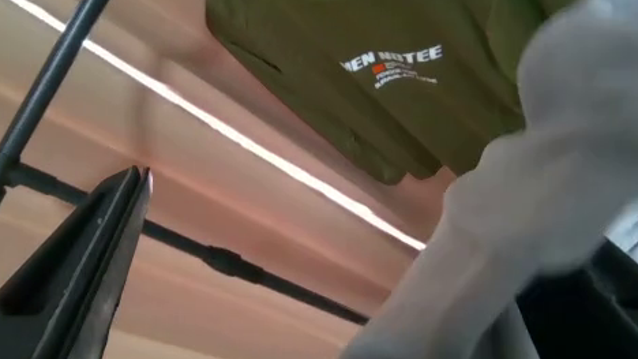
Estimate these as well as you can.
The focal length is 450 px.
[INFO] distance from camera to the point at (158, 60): 57 cm
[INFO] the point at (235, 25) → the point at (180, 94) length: 15 cm
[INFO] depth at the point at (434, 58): 46 cm
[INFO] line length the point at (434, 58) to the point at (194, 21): 32 cm
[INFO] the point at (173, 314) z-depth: 72 cm
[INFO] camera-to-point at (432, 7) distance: 41 cm
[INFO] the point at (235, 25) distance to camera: 49 cm
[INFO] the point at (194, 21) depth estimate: 58 cm
